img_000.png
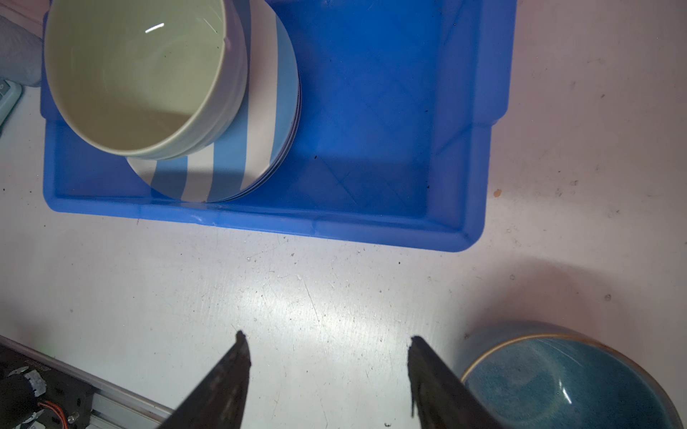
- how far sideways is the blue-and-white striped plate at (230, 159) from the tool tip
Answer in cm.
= 9.5 left
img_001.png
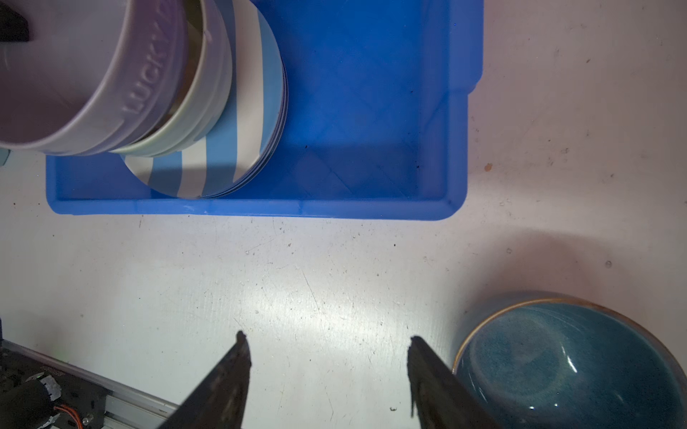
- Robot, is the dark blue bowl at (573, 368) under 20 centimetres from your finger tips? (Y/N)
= N.
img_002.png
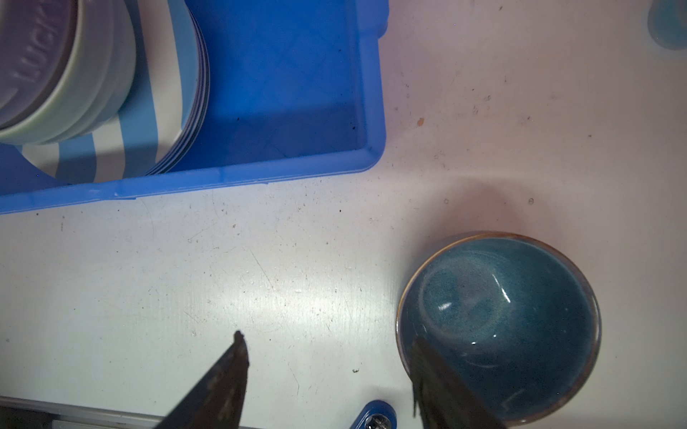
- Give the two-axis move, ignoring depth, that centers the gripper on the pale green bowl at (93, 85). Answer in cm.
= 15.8 left, 8.7 up
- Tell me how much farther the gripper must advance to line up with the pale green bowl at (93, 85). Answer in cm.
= 12.2
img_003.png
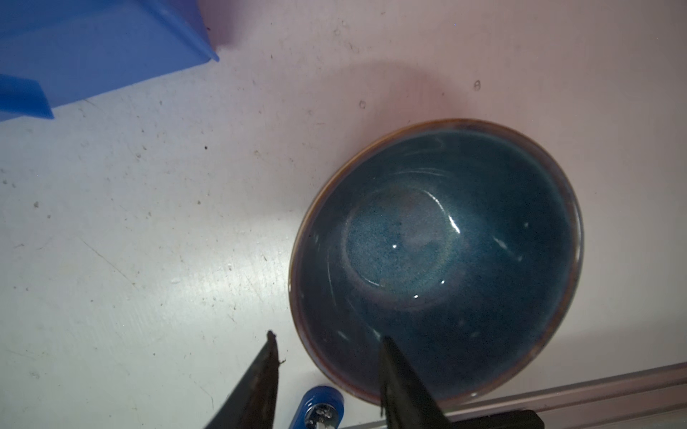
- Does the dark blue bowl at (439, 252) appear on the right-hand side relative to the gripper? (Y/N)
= Y.
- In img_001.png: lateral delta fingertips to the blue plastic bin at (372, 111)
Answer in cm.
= 4.7 right
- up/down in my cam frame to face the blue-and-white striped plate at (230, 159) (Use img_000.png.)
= up
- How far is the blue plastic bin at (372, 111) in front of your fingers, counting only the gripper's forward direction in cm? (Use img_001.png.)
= 20.5
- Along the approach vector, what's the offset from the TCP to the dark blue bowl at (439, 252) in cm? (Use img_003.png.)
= 8.3
